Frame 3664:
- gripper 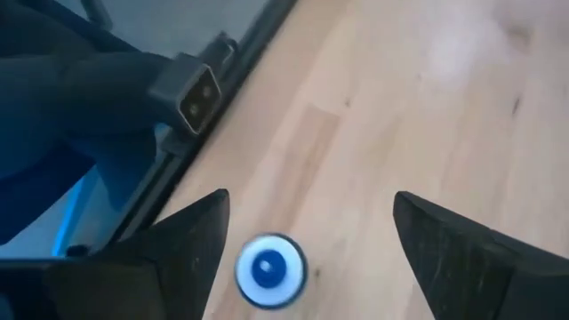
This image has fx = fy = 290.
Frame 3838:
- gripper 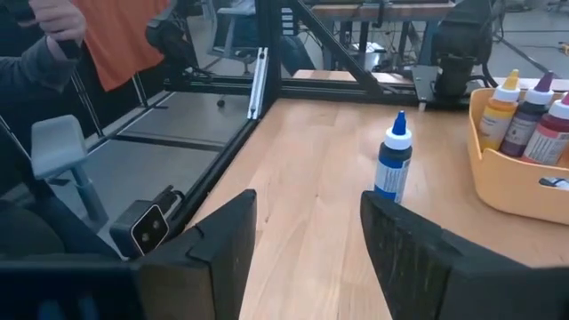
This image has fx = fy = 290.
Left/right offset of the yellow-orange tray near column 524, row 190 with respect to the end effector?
24.7 cm right
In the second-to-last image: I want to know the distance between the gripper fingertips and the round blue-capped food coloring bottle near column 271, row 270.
3.1 cm
